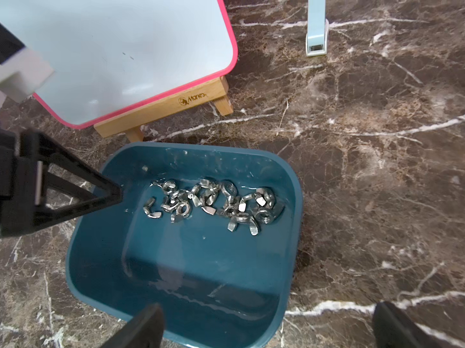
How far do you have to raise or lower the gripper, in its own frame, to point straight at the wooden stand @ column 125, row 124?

It's 3.6 centimeters up in the gripper's frame.

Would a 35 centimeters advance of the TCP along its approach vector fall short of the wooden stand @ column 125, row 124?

no

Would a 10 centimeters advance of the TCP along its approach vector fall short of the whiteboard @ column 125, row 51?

yes

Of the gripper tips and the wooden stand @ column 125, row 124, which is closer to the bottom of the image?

The gripper tips are closer to the bottom edge than the wooden stand @ column 125, row 124.

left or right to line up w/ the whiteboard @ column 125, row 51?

That's left.

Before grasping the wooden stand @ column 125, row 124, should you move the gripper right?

no

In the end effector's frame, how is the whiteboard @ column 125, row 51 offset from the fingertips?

Move 16.6 centimeters left, 11.4 centimeters up and 23.5 centimeters forward.

